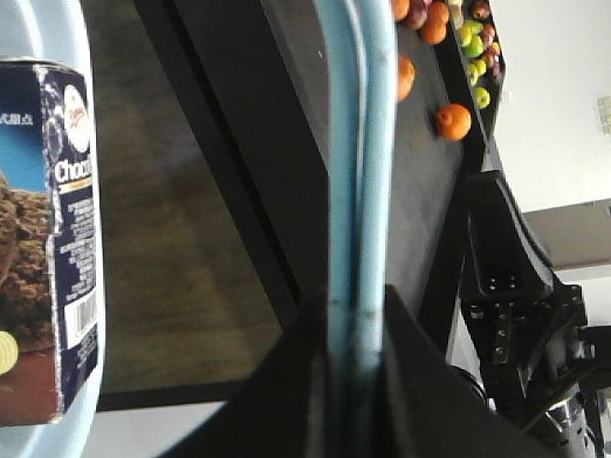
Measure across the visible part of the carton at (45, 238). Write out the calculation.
Physical span ≈ 12.5 cm
Edge pixels: (45, 62), (45, 422)
Span in pixels = 422 - 62 = 360 px
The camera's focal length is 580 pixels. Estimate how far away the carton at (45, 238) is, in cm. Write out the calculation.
Depth = focal length · physical span / span in pixels = 580 · 12.5 / 360 = 20.1 cm
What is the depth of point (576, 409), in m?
0.353
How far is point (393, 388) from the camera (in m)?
0.075
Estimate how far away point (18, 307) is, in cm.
19.2
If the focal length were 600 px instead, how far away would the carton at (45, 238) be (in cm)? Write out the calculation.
Depth = focal length · physical span / span in pixels = 600 · 12.5 / 360 = 20.8 cm
